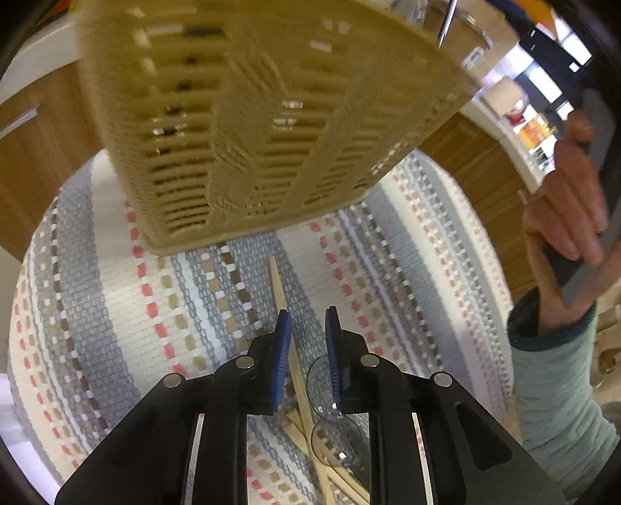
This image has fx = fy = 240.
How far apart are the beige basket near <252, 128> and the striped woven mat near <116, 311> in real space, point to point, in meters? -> 0.126
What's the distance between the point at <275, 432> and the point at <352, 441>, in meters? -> 0.057
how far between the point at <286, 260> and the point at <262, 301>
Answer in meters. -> 0.032
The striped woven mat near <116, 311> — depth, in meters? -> 0.104
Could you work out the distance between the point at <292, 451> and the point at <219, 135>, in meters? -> 0.170
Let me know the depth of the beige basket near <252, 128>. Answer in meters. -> 0.070
